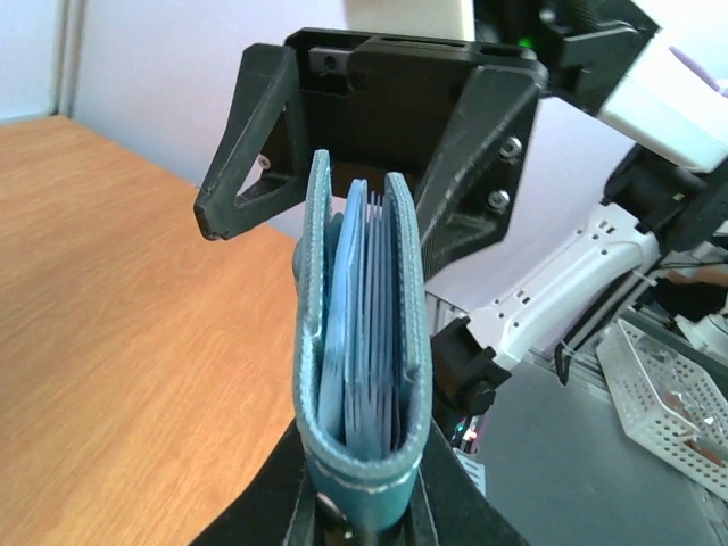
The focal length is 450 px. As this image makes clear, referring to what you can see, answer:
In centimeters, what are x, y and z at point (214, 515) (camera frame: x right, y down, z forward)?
(-12.3, 20.8, 37.3)

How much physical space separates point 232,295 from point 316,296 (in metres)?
0.555

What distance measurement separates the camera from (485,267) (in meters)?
0.789

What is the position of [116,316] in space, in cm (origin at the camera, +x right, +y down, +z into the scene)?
(-26.9, 5.2, 48.8)

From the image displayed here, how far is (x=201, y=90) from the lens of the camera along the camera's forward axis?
736mm

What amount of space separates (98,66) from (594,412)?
3.387 feet

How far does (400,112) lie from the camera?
170 millimetres

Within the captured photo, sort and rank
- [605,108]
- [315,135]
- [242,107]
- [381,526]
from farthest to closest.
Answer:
[605,108], [315,135], [242,107], [381,526]

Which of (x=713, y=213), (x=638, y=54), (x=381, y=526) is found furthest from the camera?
(x=713, y=213)

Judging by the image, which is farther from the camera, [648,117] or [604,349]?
[604,349]

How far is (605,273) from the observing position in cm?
43.1

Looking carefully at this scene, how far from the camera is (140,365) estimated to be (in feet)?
1.487

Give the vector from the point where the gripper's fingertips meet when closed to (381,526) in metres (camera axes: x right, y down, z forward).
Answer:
(0.002, -0.002, -0.041)

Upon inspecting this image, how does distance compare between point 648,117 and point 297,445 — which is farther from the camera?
point 648,117

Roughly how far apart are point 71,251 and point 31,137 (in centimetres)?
28.4

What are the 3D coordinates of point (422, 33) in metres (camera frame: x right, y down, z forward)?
(0.026, -0.100, 0.188)

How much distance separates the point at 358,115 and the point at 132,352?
1.305ft

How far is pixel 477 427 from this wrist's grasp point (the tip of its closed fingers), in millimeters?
525

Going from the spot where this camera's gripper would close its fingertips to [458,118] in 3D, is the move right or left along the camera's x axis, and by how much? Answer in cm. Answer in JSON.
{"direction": "right", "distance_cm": 3.0}

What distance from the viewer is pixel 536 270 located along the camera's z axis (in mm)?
469

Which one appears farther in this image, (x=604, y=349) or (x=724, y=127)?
(x=604, y=349)

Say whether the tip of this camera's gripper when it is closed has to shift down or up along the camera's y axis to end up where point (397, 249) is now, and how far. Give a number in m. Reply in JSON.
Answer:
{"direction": "up", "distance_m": 0.037}

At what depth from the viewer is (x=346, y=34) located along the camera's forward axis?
175mm

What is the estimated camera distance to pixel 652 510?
617 millimetres

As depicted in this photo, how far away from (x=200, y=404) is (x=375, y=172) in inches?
14.02

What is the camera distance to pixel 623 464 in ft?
2.208
